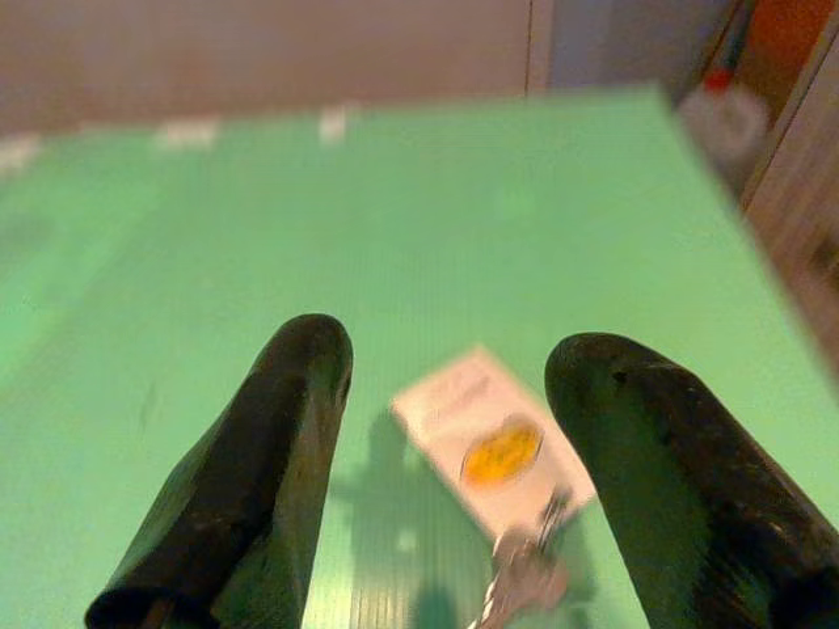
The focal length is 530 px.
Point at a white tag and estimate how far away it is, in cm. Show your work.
Location: (489, 439)
Endpoints: (437, 372), (545, 506)
Size in the image = sqrt((545 - 437)^2 + (506 - 372)^2) = 172 px
Actual size: about 6.9 cm
Depth = focal length * actual size / size in the image = 530 * 6.9 / 172 = 21.3 cm
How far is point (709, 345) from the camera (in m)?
0.241
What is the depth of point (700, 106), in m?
0.832
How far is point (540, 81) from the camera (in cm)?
87.6
